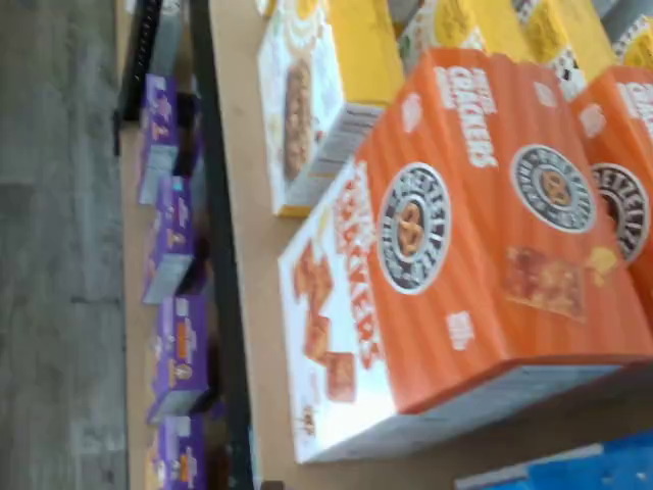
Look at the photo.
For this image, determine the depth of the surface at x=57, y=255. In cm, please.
112.0 cm
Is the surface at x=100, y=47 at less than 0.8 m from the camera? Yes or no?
no
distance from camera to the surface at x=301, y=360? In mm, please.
377 mm
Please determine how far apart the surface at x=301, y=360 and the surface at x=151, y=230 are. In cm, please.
72.3 cm
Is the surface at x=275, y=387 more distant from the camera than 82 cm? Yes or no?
no
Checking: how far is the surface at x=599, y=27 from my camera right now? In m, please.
0.501 m
